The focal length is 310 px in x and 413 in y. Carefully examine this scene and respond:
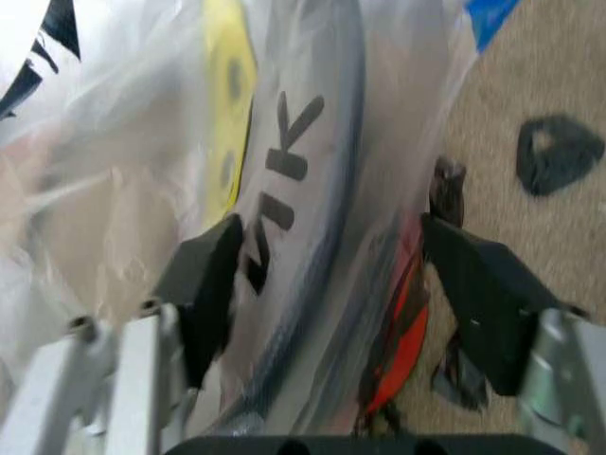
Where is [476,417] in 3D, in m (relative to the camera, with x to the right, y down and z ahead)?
(0.156, 0.122, 0.266)

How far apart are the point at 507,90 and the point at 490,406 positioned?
23.9cm

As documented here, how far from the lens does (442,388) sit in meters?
0.284

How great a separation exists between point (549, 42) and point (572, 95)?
5.0cm

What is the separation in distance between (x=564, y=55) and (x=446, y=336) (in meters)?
0.242

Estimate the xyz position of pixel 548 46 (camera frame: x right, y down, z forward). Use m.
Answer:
(0.257, -0.142, 0.310)

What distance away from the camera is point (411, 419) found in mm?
291

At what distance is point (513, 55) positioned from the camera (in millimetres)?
323

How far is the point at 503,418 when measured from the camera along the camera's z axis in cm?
25.7

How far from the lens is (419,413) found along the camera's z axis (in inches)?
11.36

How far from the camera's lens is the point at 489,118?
0.324 meters

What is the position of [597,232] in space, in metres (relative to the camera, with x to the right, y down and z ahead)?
(0.258, 0.000, 0.261)

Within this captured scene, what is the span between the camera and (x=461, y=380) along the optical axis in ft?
0.908

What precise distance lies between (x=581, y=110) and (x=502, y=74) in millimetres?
75

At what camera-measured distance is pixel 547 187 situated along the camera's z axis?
289 millimetres

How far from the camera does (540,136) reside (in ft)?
0.980

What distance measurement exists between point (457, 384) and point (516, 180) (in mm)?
162
